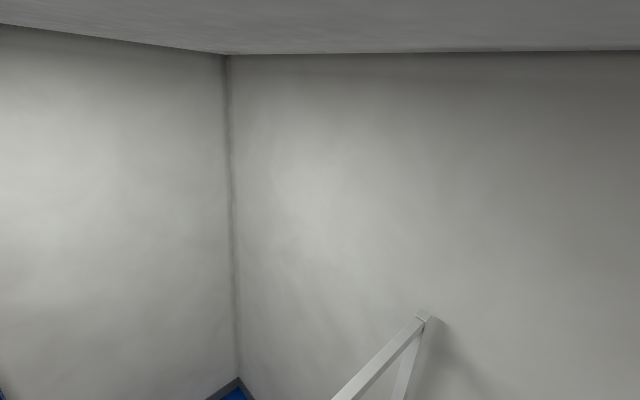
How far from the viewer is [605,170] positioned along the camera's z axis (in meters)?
0.54

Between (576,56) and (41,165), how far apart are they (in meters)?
1.68

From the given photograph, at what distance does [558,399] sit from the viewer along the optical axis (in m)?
0.69

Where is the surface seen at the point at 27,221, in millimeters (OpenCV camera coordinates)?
(-1166, 86, 1124)

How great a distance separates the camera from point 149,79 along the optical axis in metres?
1.25

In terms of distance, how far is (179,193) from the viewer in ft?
4.95

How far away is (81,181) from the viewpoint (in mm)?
1201

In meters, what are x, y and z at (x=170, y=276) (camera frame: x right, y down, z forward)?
(-0.864, 0.442, 1.630)

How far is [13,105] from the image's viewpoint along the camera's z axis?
3.274 ft

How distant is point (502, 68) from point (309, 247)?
3.085 feet

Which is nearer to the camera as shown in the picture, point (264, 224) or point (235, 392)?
point (264, 224)

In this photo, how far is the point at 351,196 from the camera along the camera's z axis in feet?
3.37

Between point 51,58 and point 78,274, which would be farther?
point 78,274

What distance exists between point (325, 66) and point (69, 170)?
1.12 meters

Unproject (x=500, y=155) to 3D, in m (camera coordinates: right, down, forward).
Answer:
(0.426, -0.105, 0.665)

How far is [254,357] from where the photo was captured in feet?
6.63

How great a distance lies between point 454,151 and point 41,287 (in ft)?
5.62

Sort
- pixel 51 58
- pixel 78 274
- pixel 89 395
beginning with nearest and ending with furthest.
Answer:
pixel 51 58
pixel 78 274
pixel 89 395

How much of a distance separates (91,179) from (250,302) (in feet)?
3.72

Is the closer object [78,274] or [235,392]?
[78,274]

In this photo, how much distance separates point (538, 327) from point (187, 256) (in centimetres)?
163.8

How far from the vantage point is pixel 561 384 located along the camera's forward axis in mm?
675

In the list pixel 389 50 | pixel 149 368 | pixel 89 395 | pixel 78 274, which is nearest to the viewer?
pixel 389 50
